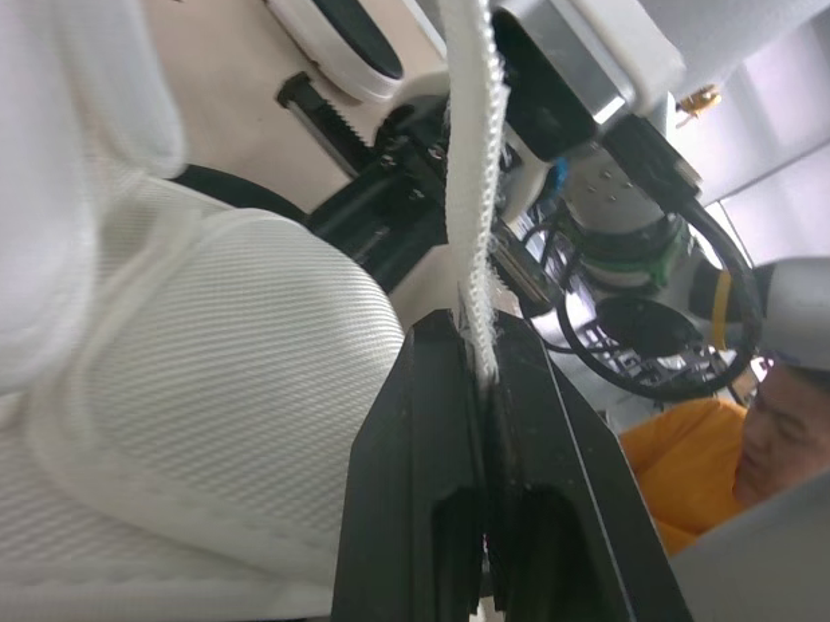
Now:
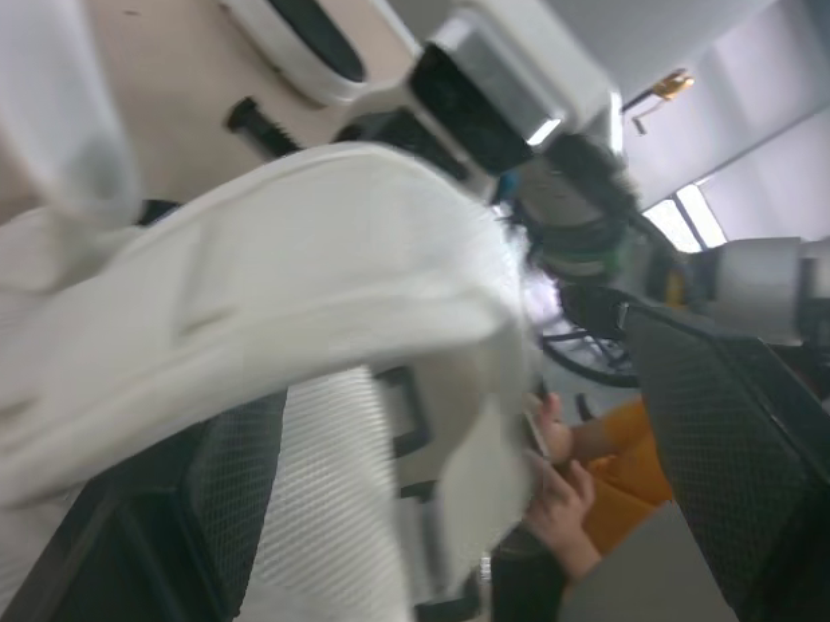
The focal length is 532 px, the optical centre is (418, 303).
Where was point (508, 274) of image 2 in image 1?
moved
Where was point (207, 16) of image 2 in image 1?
[248, 8]
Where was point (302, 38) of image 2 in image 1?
[342, 33]
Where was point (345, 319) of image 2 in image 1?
moved
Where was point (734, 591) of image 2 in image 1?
on the gripper
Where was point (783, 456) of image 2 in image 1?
on the gripper
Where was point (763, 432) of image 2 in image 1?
on the gripper
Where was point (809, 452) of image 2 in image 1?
on the gripper
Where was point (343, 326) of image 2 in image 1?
moved
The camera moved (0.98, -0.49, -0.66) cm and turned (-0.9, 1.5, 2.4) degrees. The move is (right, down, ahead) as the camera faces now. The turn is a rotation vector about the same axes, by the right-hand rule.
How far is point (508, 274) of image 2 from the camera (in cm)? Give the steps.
In image 1: it moved, so can't triangulate
Estimated depth ≈ 8.4 cm
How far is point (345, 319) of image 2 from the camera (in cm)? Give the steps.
In image 1: it moved, so can't triangulate
Estimated depth ≈ 6.2 cm
